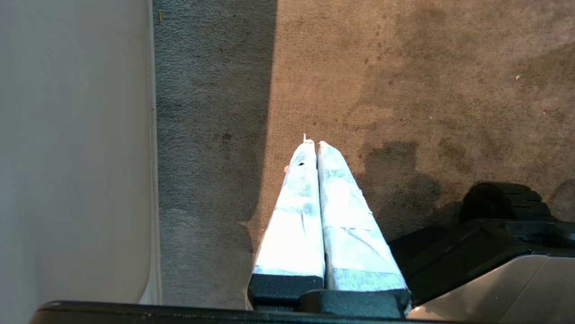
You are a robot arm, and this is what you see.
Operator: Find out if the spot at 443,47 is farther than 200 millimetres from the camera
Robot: Yes.
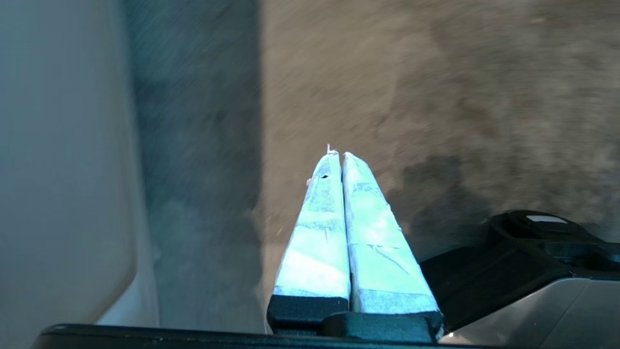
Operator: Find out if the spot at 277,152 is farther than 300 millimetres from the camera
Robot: Yes.
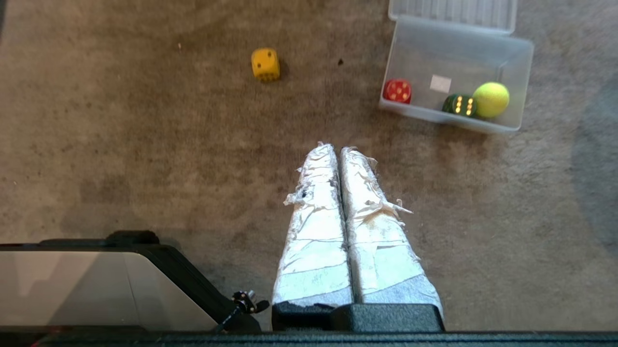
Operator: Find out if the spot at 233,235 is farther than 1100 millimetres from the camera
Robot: No.
